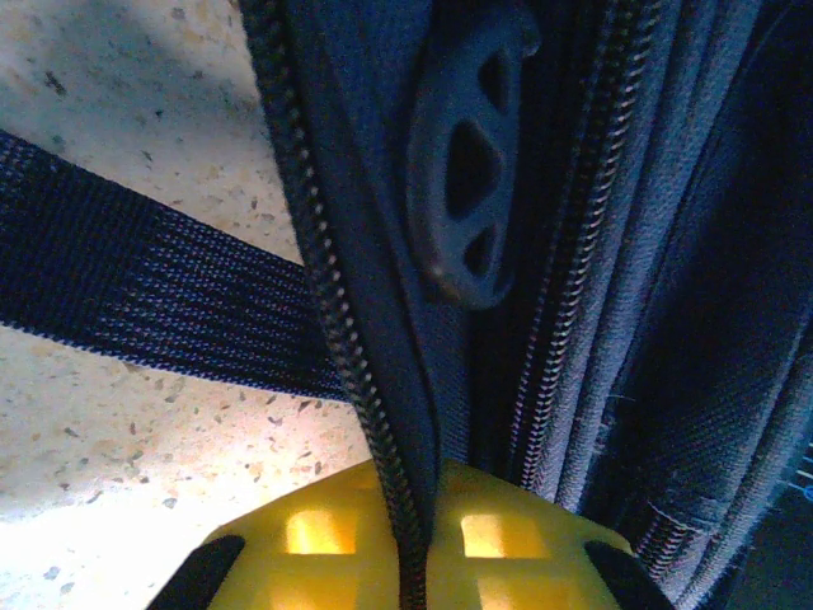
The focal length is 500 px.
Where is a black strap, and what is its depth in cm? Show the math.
Pixel: (111, 273)
Endpoints: (128, 359), (191, 219)
Size in pixels = √((191 - 128)² + (359 - 219)²) = 154 px
Physical size ≈ 2.5 cm
Distance = focal length × physical size / size in pixels = 500 × 2.5 / 154 = 8.1 cm
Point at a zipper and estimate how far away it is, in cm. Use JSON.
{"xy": [630, 19], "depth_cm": 7.3}
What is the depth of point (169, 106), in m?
0.077
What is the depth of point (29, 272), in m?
0.069
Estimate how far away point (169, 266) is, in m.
0.082
